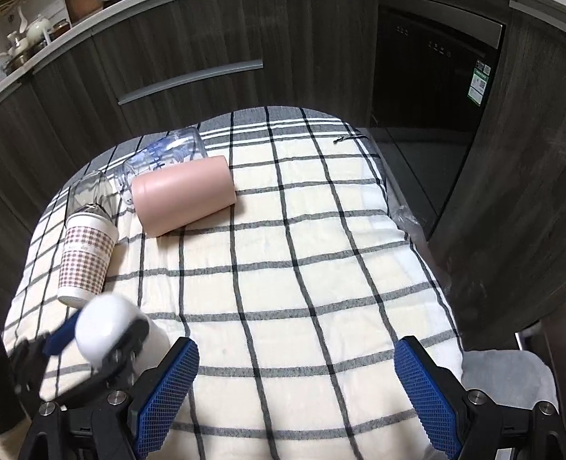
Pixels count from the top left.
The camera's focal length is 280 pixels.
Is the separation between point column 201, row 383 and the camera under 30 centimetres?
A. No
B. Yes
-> B. Yes
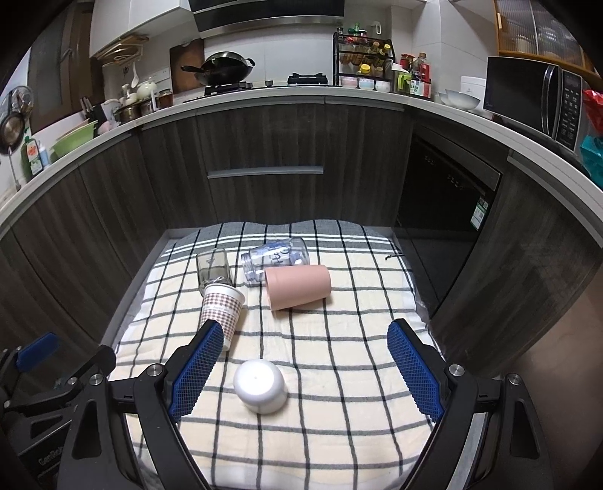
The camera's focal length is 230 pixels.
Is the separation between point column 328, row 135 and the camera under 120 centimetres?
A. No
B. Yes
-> B. Yes
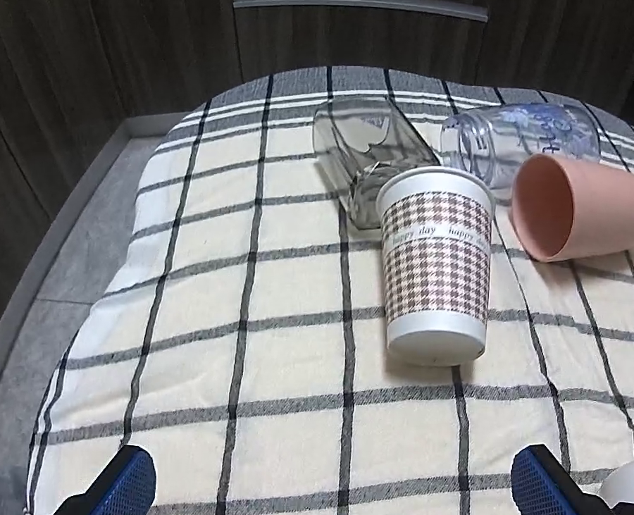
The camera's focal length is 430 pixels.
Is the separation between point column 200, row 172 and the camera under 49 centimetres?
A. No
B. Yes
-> B. Yes
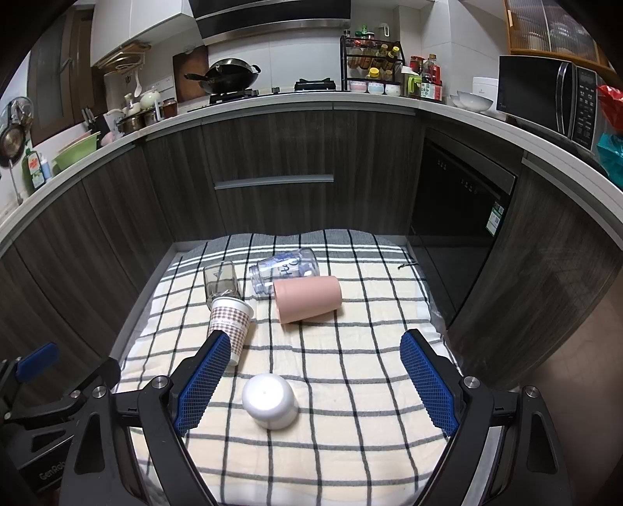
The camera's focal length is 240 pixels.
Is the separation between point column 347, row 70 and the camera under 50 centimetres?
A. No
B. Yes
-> A. No
